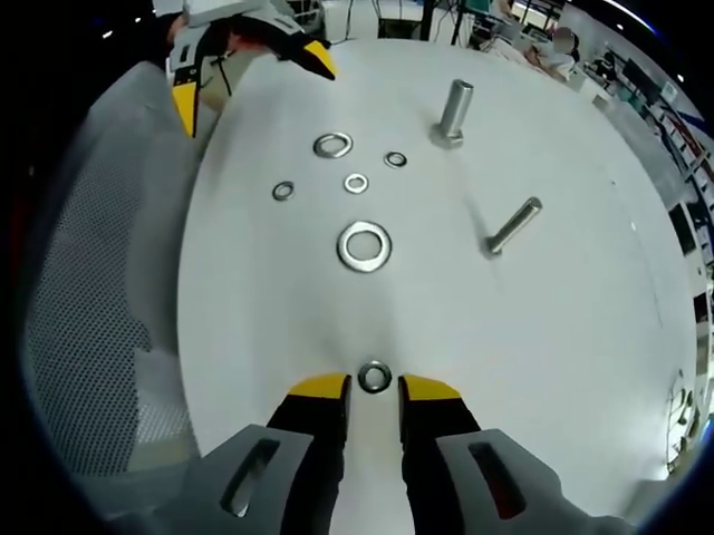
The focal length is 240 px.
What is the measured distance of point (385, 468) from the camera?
10.4 cm

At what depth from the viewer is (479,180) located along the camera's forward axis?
174mm

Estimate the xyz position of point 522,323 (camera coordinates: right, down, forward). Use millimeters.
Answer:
(108, 35, 133)

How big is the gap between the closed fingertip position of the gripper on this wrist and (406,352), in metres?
0.026

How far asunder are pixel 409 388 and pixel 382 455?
0.061 m

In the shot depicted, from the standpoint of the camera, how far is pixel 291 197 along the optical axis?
16.5cm

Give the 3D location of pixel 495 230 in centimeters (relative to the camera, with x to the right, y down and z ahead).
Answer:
(9.8, -3.2, 15.7)

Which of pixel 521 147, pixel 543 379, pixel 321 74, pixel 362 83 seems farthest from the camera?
pixel 362 83

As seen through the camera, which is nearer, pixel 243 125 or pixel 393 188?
pixel 393 188

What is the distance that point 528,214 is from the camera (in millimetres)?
103

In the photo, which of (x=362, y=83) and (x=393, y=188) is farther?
(x=362, y=83)

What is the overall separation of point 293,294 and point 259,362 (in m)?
0.048

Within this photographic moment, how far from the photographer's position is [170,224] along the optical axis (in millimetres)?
166

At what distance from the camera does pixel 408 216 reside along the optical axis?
6.28 inches

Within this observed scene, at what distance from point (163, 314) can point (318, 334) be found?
0.543ft

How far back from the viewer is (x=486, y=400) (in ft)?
0.385

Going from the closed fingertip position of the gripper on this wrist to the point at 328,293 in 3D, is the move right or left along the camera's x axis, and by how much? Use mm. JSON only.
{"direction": "left", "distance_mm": 26}

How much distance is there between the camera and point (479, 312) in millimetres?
137

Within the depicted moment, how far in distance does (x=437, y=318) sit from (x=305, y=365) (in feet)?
0.273

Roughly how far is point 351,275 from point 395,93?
236 mm

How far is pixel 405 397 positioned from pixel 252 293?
111 millimetres

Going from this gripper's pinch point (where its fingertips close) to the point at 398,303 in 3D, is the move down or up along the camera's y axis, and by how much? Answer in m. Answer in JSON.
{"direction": "up", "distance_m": 0.043}

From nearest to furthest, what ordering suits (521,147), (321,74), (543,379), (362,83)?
(543,379), (321,74), (521,147), (362,83)

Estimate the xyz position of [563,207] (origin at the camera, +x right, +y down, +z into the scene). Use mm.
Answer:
(201, -66, 170)

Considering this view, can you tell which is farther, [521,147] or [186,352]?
[521,147]

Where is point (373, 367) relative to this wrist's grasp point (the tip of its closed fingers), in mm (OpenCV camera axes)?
(0, -8, 1)

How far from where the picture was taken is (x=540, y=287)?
0.142 meters
